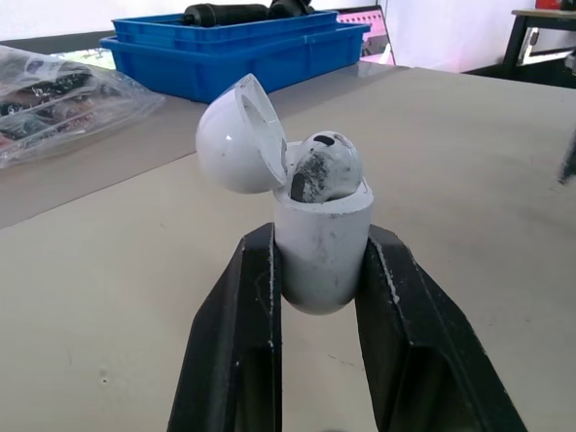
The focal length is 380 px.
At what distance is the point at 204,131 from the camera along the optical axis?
6.8 cm

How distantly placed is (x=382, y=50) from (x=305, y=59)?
72.3cm

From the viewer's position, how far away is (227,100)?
0.068 metres

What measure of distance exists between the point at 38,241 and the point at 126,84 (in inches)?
9.16

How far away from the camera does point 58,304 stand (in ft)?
0.560

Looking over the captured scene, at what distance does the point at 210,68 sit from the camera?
1.339ft

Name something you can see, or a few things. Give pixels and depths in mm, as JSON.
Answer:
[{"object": "rounded white earbud case", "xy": [321, 254], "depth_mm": 73}]

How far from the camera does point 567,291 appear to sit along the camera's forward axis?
181 millimetres

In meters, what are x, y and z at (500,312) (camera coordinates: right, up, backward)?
(0.094, -0.043, -0.169)

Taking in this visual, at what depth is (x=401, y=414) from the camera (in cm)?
6.7

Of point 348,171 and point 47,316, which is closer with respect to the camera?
point 348,171

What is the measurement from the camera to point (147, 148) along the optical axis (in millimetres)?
331

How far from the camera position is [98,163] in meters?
0.302

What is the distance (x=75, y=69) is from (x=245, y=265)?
0.384 metres

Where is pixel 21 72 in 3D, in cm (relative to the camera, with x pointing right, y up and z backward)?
(-24.9, 13.4, -35.0)

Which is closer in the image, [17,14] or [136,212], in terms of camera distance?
[136,212]

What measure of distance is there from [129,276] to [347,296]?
140 mm
